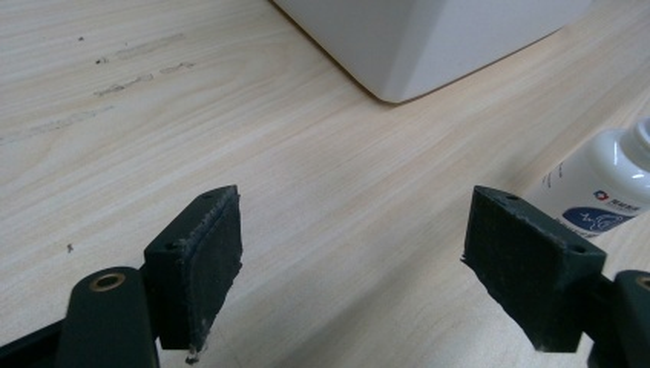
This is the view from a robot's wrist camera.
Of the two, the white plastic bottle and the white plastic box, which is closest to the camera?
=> white plastic bottle
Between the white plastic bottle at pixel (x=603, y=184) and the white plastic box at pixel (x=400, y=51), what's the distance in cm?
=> 9.7
